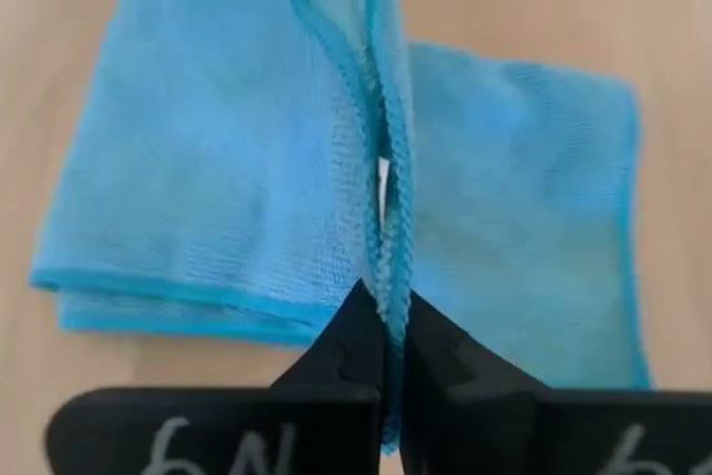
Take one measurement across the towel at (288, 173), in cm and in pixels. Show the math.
Real span ~ 24.6 cm
Endpoints: (72, 144), (629, 219)
Span in the image = sqrt((629 - 72)**2 + (219 - 144)**2) = 562 px
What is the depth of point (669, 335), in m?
0.185
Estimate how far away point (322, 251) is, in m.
0.164
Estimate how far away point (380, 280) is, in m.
0.091
